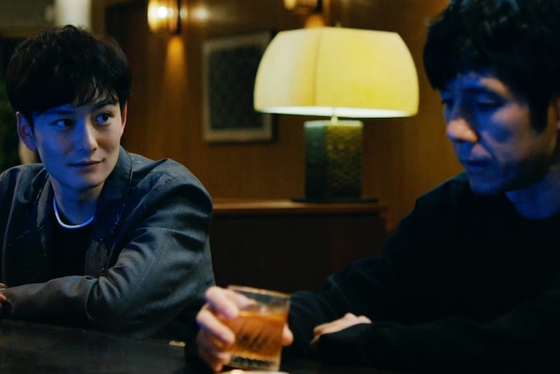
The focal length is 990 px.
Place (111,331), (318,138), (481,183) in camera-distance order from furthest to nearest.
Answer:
1. (318,138)
2. (111,331)
3. (481,183)

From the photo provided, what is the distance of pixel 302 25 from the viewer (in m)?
5.84

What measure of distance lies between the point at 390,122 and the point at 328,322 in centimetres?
385

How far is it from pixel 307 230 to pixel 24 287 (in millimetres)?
2427

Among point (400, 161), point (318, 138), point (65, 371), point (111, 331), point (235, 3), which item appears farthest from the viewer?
point (235, 3)

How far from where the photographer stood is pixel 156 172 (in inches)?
77.7

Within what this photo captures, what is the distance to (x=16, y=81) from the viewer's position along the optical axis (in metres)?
1.94

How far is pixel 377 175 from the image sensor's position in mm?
5375

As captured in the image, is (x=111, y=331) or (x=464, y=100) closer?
(x=464, y=100)

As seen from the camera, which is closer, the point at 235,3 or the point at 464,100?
the point at 464,100

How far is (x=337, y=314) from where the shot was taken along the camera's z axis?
1.53 m

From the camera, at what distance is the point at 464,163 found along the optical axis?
53.8 inches

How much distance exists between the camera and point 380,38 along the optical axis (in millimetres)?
3945

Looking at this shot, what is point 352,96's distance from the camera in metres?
3.81

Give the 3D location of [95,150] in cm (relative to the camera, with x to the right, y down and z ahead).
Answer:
(-35, -7, 188)

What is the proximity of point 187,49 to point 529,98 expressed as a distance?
5.72 meters

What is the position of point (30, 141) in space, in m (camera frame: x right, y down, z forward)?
(-0.51, -0.09, 2.04)

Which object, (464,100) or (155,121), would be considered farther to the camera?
(155,121)

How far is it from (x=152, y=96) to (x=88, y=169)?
5584 mm

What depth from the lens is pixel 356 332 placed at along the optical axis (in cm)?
125

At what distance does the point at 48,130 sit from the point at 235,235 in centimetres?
214

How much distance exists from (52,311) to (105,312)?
3.9 inches

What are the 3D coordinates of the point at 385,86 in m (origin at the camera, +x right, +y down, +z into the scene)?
(0.41, -0.40, 3.88)
